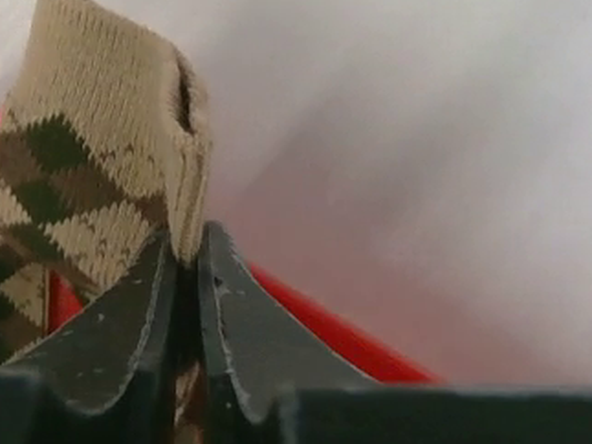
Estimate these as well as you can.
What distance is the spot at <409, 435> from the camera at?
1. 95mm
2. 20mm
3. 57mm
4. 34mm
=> 4.
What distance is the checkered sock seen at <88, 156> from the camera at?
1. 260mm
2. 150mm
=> 2.
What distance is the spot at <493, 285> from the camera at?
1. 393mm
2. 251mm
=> 2.
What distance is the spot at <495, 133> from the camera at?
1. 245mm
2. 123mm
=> 1.
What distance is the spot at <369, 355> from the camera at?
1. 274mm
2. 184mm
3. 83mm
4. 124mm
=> 2.
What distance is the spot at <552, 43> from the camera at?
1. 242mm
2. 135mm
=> 1.
